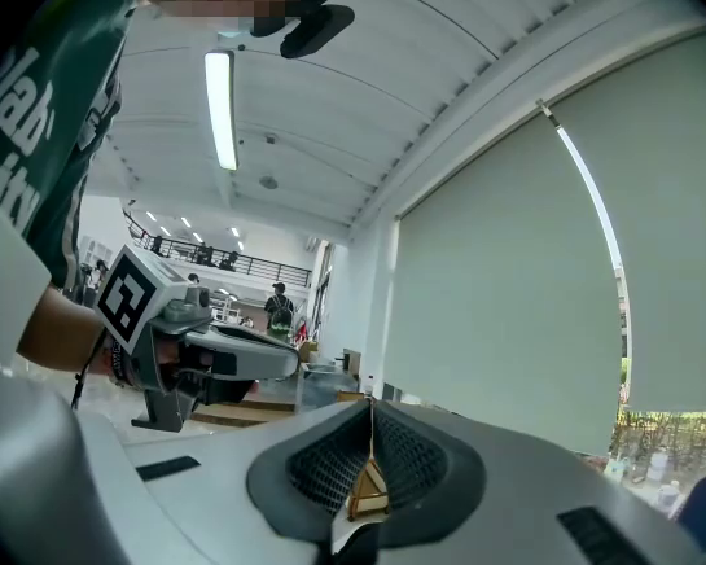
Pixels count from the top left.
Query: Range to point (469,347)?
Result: 108 cm
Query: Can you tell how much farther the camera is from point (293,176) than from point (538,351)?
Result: 184 cm
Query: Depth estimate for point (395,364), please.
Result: 178 cm
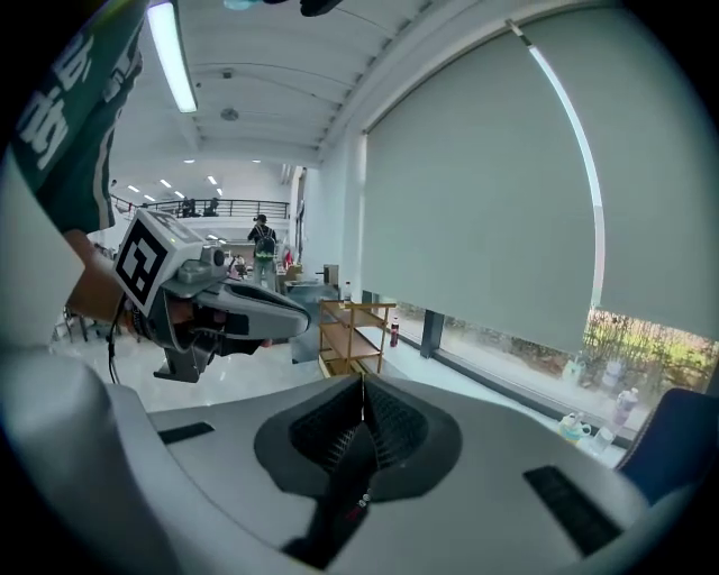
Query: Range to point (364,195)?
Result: 185 cm
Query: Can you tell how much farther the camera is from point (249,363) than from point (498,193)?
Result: 108 cm
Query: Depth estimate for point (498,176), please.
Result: 67 cm
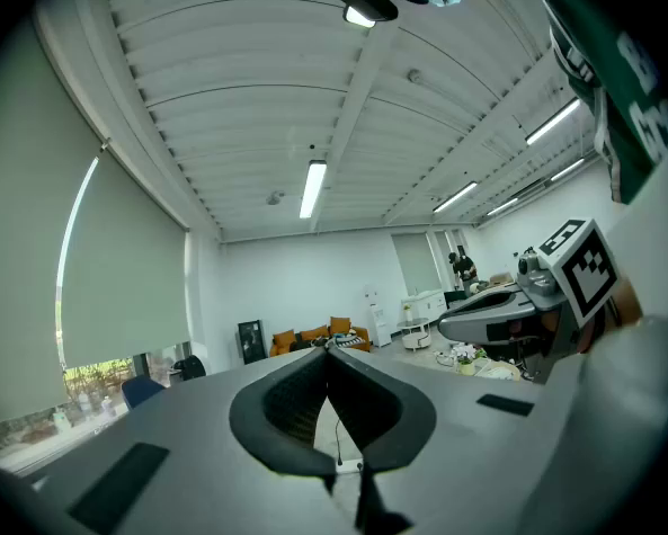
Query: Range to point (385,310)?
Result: 437 cm
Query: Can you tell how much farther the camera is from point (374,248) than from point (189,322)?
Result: 270 cm
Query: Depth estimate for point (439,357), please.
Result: 230 cm
